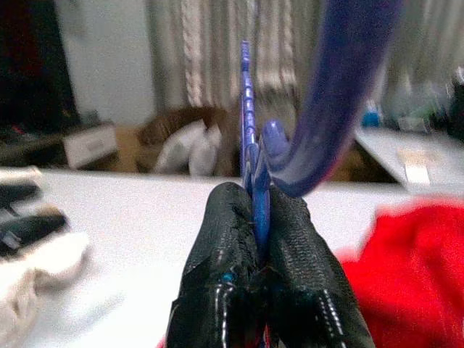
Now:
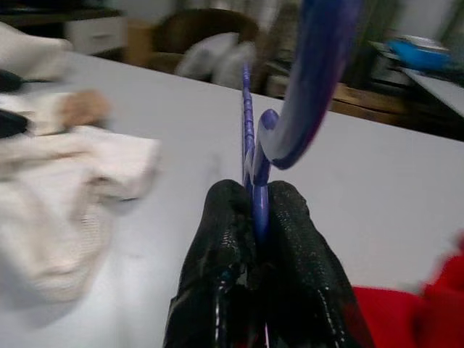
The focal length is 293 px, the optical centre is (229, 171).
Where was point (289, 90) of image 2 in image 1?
on the gripper
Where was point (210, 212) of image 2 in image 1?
on the gripper
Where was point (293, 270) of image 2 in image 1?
on the gripper
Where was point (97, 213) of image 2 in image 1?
[27, 298]
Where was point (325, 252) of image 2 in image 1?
on the gripper
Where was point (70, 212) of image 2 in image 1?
[3, 301]
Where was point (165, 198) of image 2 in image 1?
[88, 279]
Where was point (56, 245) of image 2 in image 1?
out of view
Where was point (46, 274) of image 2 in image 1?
out of view
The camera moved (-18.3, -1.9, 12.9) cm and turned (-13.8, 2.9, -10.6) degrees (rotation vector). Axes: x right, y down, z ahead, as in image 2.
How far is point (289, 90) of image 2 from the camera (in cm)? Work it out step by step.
Match in image 1: it moves with the camera, so can't triangulate
Depth by eye ≈ 6.1 cm
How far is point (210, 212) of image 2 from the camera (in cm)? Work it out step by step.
Match in image 1: it moves with the camera, so can't triangulate
Depth by eye ≈ 7.4 cm
